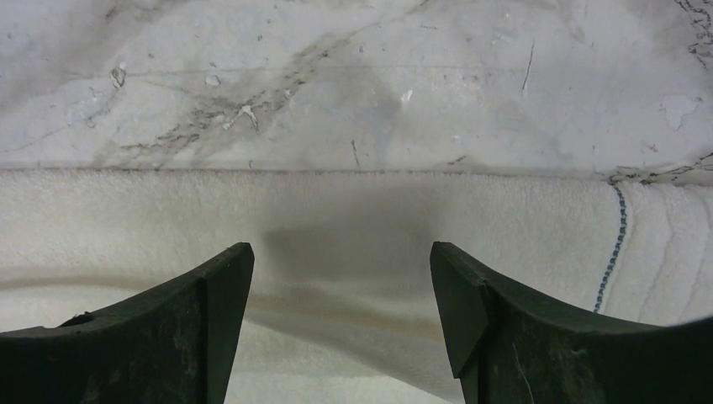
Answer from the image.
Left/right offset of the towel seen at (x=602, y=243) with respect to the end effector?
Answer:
0.122m to the right
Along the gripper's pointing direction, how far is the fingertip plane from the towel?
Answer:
Roughly 0.012m
